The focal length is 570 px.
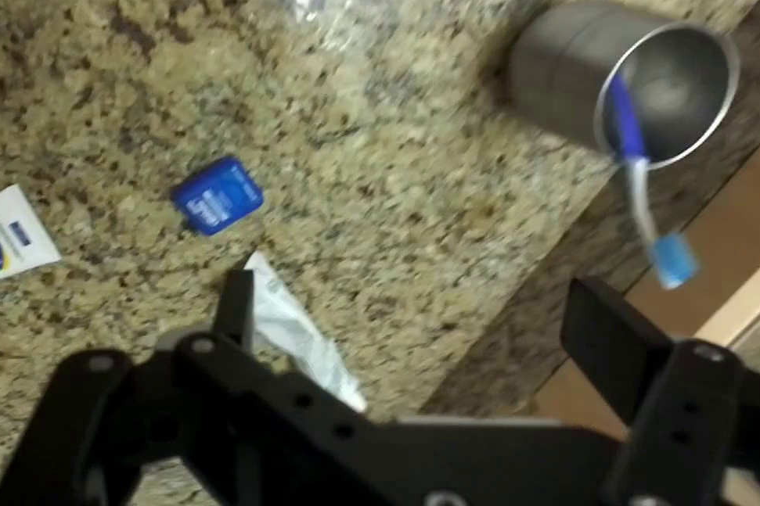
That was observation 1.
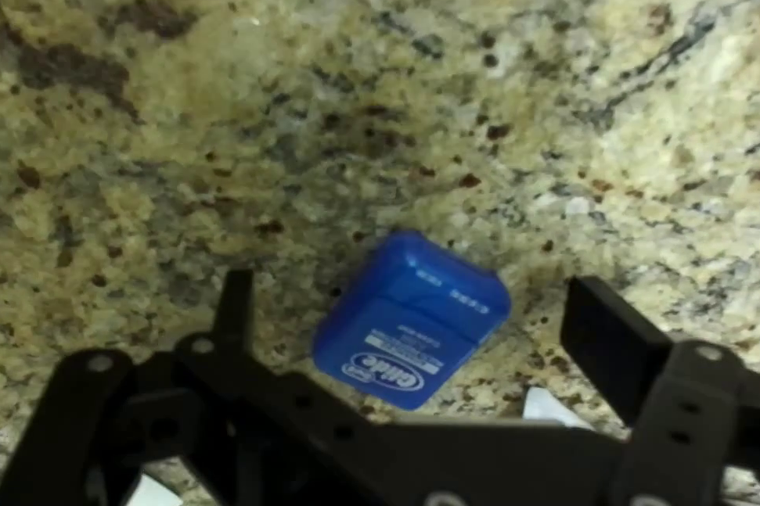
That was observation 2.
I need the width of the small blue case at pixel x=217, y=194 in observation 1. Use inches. 2.0
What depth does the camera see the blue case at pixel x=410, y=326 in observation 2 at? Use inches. 6.3
